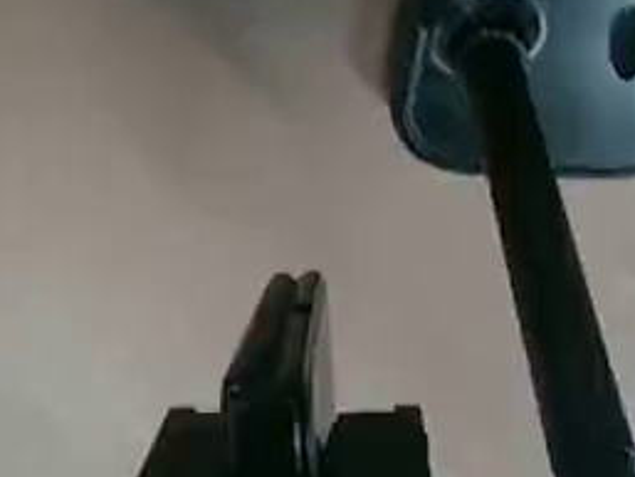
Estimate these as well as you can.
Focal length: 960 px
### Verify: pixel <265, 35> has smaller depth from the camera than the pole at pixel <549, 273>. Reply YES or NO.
NO

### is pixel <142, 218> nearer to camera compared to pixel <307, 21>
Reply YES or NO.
NO

